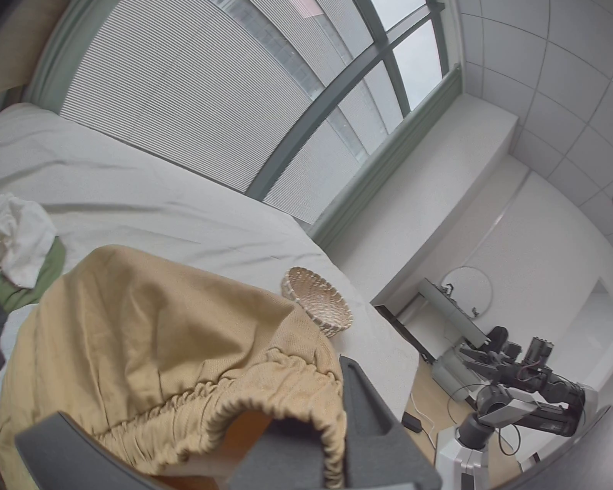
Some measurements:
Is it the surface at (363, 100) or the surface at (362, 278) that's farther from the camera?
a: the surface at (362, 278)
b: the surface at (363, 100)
a: the surface at (362, 278)
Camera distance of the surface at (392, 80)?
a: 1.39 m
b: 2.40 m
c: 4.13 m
a: 1.39 m
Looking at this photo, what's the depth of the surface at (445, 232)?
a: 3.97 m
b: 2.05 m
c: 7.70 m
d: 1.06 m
b: 2.05 m
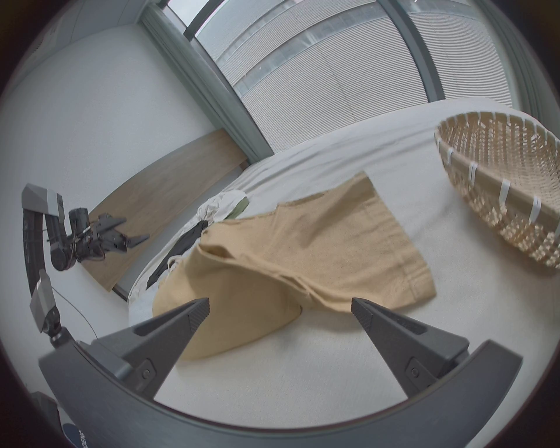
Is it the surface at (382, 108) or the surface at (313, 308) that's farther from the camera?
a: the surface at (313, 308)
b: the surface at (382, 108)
b: the surface at (382, 108)
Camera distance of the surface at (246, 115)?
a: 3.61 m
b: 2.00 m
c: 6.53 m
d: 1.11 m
d: 1.11 m
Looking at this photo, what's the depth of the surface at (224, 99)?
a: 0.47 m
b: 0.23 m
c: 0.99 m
c: 0.99 m
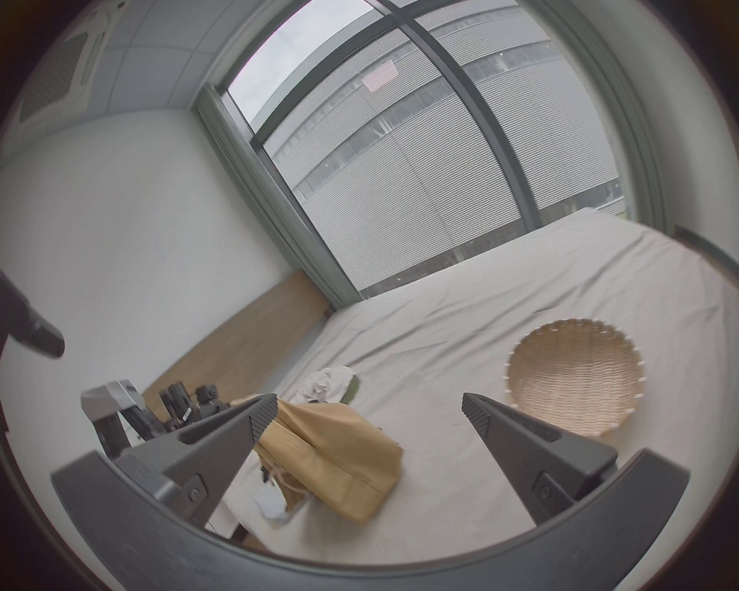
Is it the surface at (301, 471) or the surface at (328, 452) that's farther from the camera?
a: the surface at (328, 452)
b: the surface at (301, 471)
a: the surface at (328, 452)
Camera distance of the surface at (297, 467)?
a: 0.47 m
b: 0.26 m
b: 0.26 m
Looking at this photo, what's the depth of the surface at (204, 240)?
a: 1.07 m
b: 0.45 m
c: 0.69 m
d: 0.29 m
a: 1.07 m
